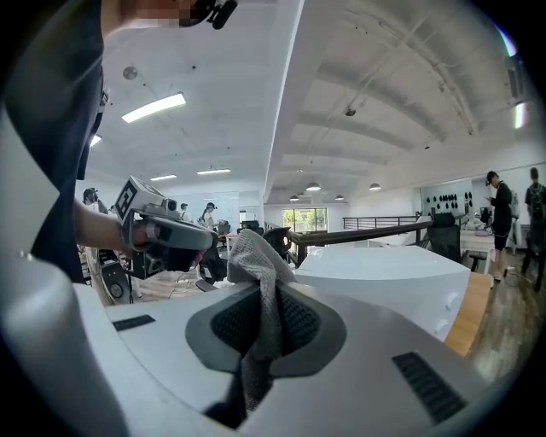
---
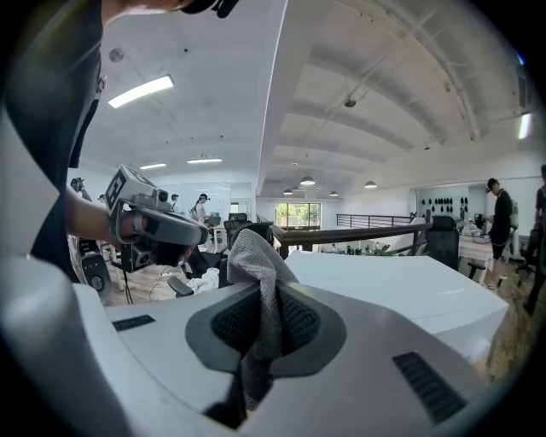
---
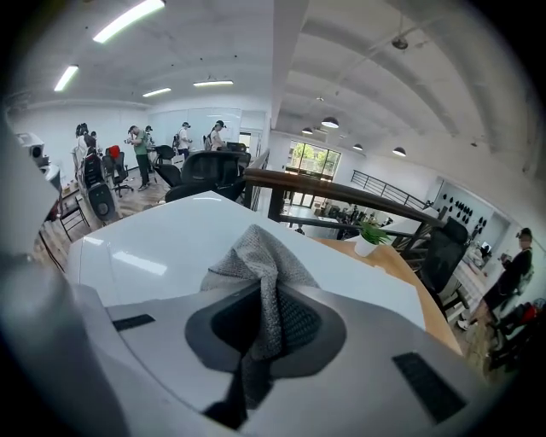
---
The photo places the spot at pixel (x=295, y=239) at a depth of 0.7 feet.
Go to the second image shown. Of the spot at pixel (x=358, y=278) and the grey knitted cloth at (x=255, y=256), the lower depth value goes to the grey knitted cloth at (x=255, y=256).
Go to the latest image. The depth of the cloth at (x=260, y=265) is 0.3 feet.
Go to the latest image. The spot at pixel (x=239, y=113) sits 12.1 feet from the camera.
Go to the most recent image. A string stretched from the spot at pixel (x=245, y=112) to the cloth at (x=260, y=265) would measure 17.6 feet.
